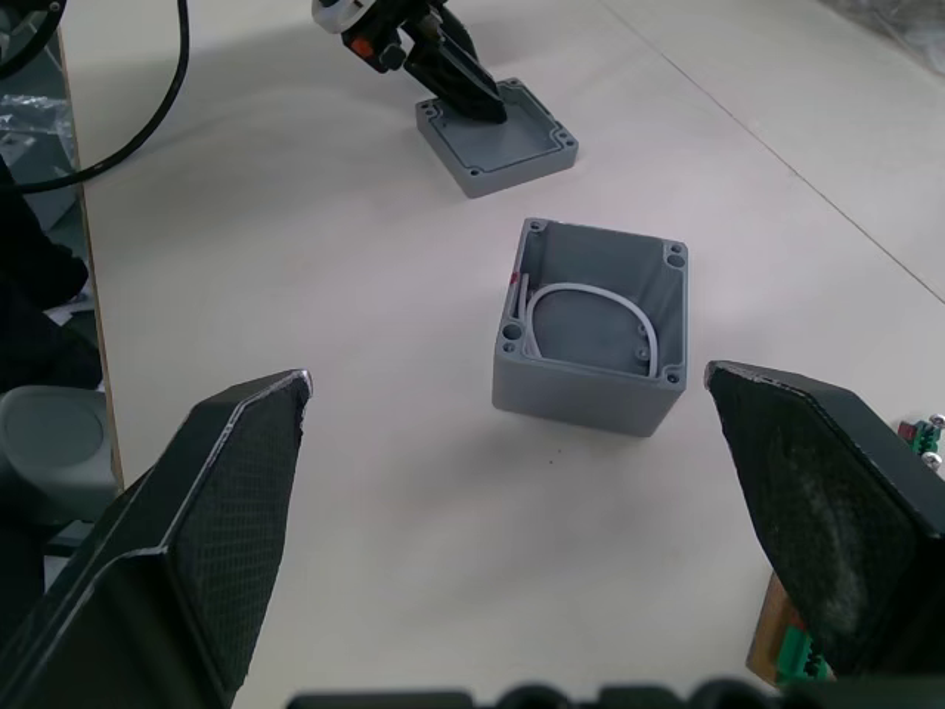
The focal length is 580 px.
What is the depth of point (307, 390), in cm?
10.4
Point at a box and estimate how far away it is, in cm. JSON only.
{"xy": [592, 330], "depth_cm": 26.7}
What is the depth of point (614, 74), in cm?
39.7
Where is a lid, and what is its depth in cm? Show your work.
Pixel: (496, 138)
Edge pixels: (436, 153), (553, 116)
Apparent size = √((553 − 436)² + (153 − 116)²) = 123 px
Actual size ≈ 7.7 cm
Distance = focal length × actual size / apparent size = 580 × 7.7 / 123 = 36.3 cm
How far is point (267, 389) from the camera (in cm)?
8.6
